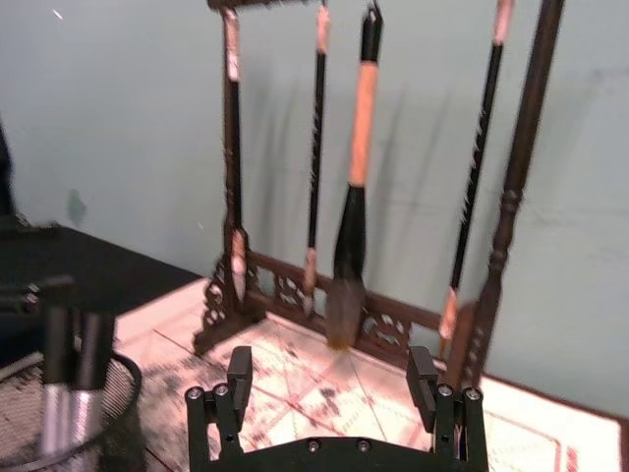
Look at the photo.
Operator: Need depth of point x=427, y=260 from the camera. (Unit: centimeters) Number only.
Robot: 40.1
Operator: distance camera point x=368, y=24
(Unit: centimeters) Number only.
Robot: 24.7
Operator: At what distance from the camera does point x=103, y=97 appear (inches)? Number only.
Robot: 23.6
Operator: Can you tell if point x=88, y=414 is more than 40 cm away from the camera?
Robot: No
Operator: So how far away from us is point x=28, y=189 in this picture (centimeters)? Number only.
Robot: 79.4
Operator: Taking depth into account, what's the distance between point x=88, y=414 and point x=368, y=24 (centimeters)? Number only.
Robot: 29.7
